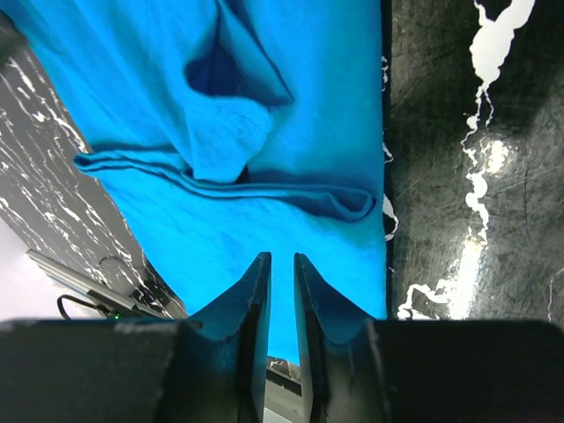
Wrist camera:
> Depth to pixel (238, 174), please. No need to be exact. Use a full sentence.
The distance between the lens and pixel (238, 174) is 172 mm.
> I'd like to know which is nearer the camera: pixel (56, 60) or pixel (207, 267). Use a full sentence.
When pixel (56, 60) and pixel (207, 267) are compared by distance to the camera, the closer is pixel (56, 60).
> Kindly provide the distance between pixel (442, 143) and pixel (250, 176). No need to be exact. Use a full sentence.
The Euclidean distance from pixel (442, 143) to pixel (250, 176) measures 91 mm.
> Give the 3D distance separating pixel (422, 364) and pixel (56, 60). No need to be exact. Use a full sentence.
distance from pixel (422, 364) to pixel (56, 60) is roughly 238 mm
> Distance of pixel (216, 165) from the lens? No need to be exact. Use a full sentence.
Pixel (216, 165) is at a depth of 168 mm.
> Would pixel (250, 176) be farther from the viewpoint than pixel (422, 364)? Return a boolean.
True
